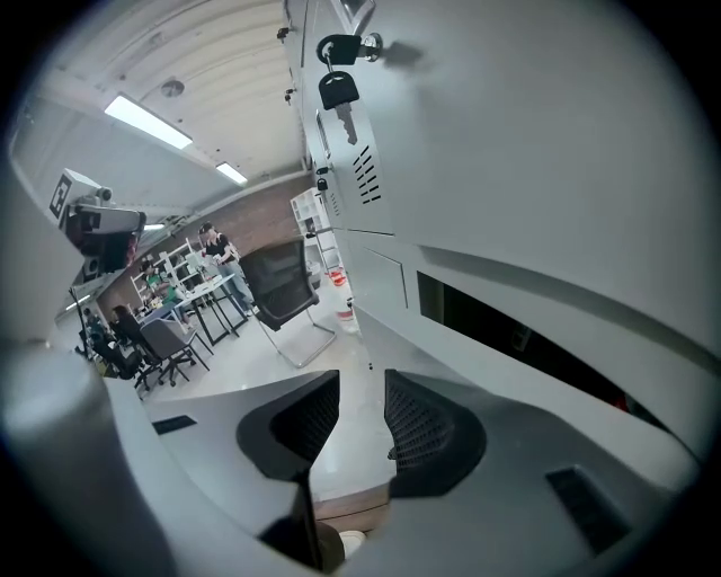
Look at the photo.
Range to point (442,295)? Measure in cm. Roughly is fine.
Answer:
17 cm.
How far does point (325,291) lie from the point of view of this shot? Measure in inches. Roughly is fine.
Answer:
106 in.
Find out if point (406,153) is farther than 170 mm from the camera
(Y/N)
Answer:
N.
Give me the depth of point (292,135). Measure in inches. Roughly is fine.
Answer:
102 in.
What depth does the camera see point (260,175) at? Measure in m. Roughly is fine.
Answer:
3.66 m.
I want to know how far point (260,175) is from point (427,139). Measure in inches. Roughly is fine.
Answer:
209 in.
